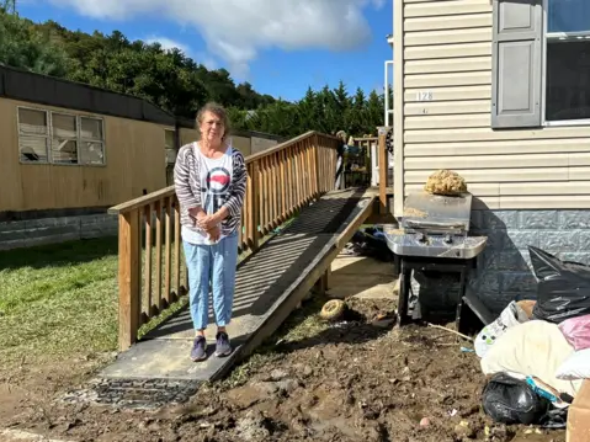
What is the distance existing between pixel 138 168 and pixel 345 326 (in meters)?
9.50

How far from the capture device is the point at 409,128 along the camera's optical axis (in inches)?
211

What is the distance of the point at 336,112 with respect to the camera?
3013 cm

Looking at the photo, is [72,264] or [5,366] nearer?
[5,366]

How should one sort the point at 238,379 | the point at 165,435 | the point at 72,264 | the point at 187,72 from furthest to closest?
the point at 187,72 > the point at 72,264 > the point at 238,379 > the point at 165,435

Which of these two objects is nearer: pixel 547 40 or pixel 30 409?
pixel 30 409

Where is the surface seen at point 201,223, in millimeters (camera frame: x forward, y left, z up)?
(3628, 566, -15)

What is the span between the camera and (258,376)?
11.9 ft

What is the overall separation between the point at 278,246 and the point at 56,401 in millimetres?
3093

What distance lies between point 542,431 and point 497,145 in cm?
293

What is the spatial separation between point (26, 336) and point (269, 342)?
1.93 metres

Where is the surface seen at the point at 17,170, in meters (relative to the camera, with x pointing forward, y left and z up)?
(10.13, 4.63, 0.84)

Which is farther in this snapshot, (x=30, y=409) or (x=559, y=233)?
(x=559, y=233)

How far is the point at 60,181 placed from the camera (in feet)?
36.3

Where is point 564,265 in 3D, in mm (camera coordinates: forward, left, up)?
(3878, -1792, -295)

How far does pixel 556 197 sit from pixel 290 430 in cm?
338

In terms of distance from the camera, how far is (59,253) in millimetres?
9415

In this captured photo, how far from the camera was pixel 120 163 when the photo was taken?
12.6m

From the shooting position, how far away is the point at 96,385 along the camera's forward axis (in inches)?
138

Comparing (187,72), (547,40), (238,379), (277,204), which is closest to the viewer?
(238,379)

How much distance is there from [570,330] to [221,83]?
5519 centimetres

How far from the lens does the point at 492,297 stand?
17.2 feet

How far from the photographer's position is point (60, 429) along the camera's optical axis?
9.67 feet
